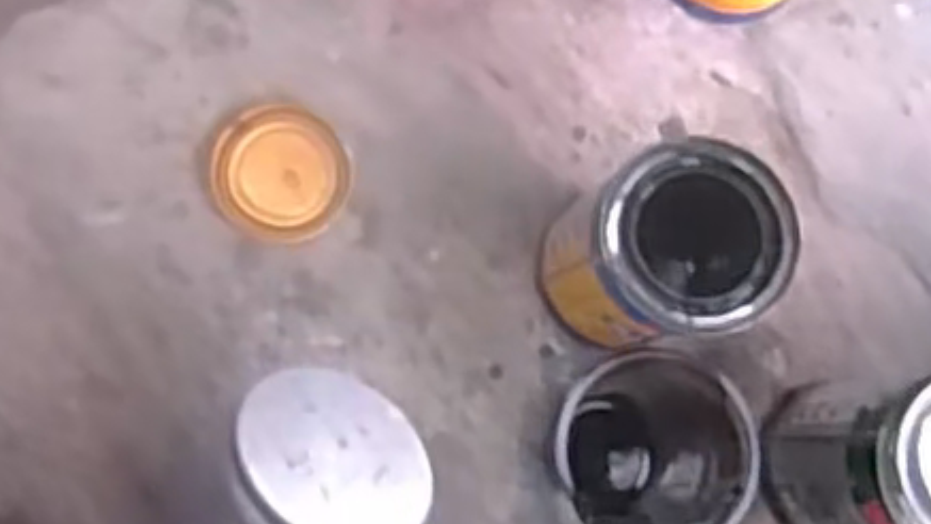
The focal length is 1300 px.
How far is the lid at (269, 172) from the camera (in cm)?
61.1
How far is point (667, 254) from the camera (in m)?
0.51
